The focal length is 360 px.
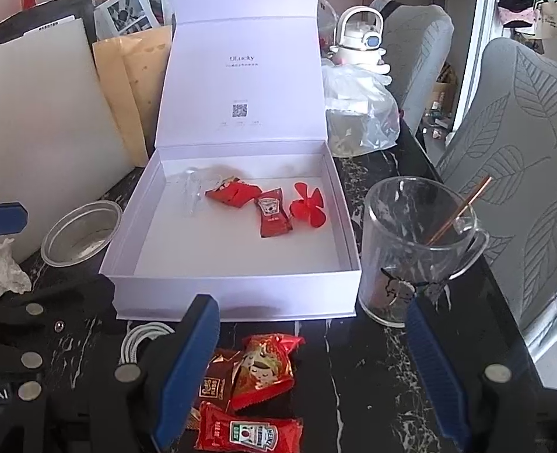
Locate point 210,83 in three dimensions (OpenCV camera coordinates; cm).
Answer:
(-9.7, -19.5, 45.9)

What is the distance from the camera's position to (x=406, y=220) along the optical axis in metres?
0.290

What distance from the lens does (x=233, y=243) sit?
384mm

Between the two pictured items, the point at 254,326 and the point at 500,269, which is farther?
the point at 500,269

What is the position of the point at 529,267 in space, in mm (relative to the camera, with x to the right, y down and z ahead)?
(343, 62, 404)

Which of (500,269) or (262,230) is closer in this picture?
(262,230)

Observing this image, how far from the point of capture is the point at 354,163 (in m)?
0.509

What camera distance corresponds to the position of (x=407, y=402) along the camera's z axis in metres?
0.245

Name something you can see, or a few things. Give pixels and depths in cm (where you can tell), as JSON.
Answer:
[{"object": "red propeller", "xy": [308, 204], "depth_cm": 39.1}, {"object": "red snack packet", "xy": [233, 192], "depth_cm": 40.3}, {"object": "glass mug", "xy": [416, 249]}, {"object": "open white box", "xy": [139, 264], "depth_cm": 36.4}, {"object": "foil bowl", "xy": [83, 234], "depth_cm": 36.8}, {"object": "ketchup sachet", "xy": [249, 436], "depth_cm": 22.3}]

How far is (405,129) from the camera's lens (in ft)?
1.922

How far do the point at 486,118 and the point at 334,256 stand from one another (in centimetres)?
40.0

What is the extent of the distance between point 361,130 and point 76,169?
1.290ft

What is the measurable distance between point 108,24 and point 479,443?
2.792ft

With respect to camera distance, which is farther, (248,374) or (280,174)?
(280,174)

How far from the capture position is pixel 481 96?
1.738 feet

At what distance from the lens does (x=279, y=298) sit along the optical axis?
0.293 metres

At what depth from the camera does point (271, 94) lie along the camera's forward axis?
454 mm

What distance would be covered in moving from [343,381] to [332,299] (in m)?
0.071
